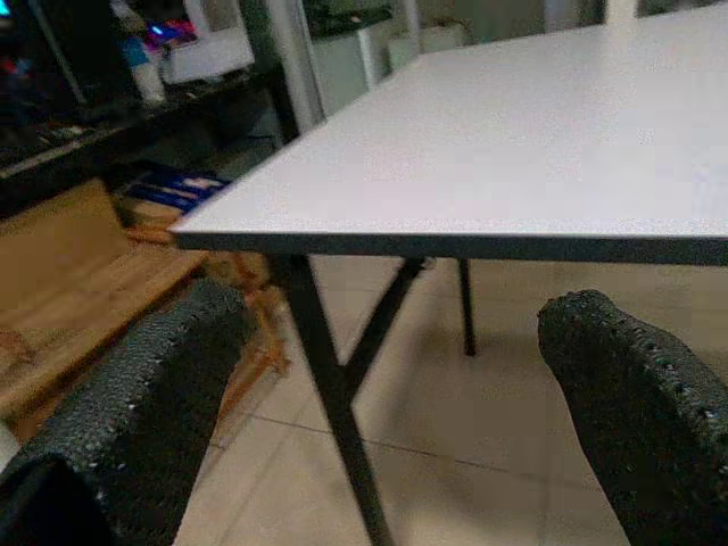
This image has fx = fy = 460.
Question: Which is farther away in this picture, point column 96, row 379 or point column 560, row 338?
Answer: point column 560, row 338

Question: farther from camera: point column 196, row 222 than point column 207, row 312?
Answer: Yes

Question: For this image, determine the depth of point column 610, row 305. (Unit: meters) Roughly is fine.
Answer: 0.09

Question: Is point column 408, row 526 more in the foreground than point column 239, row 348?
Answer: No

